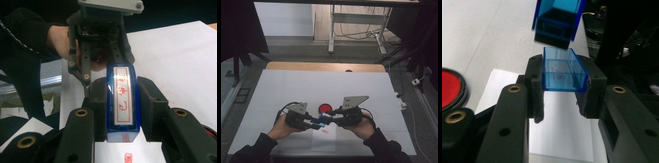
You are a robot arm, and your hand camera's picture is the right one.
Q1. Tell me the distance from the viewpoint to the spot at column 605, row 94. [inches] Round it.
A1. about 3 in

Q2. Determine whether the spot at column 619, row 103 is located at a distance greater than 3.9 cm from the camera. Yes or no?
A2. yes

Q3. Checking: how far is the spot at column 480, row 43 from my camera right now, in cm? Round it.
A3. about 25 cm

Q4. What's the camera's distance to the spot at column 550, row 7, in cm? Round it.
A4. about 10 cm

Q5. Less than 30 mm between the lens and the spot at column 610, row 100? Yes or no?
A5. no

